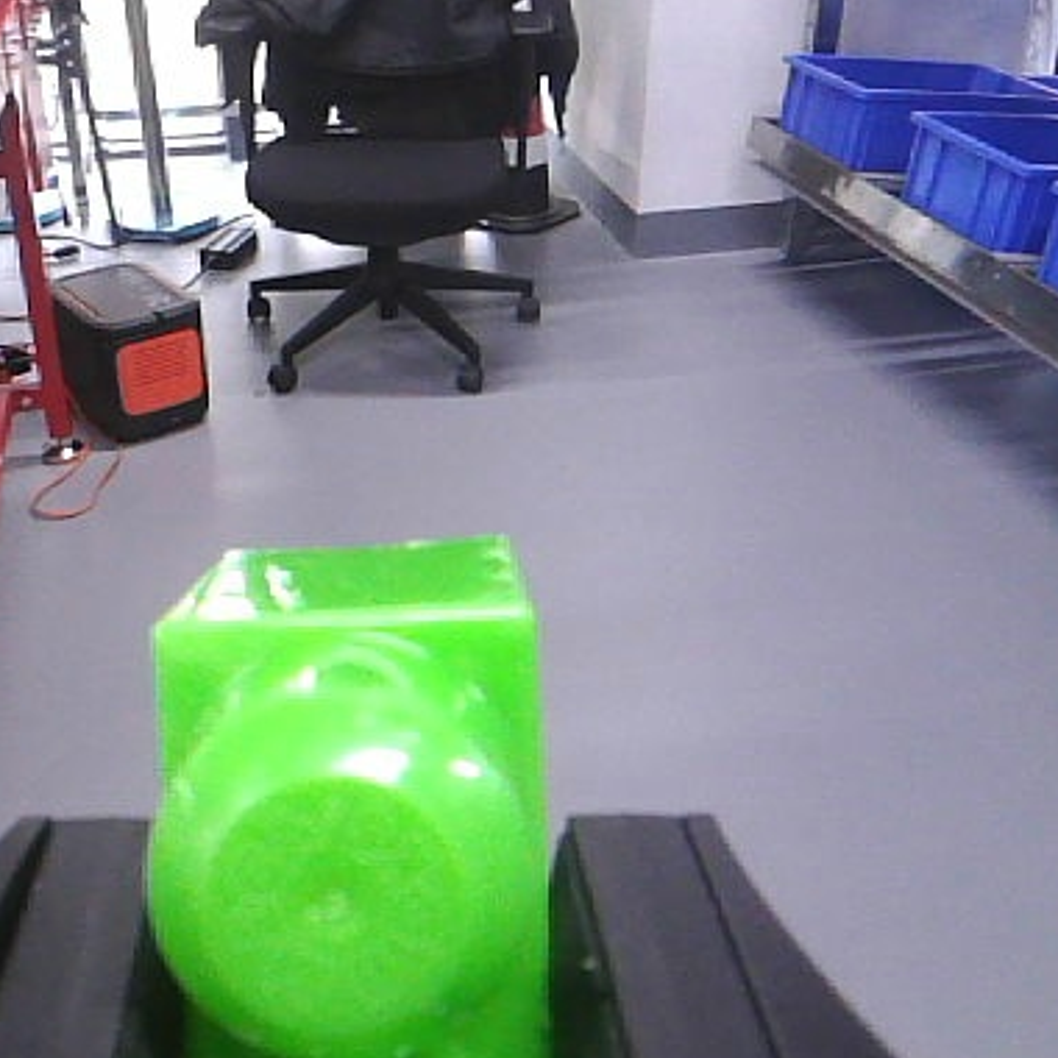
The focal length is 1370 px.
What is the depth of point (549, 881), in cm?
10.4
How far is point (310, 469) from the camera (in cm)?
247.3
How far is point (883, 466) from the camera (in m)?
2.354
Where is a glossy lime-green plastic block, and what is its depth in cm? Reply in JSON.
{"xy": [349, 861], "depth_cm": 9.0}
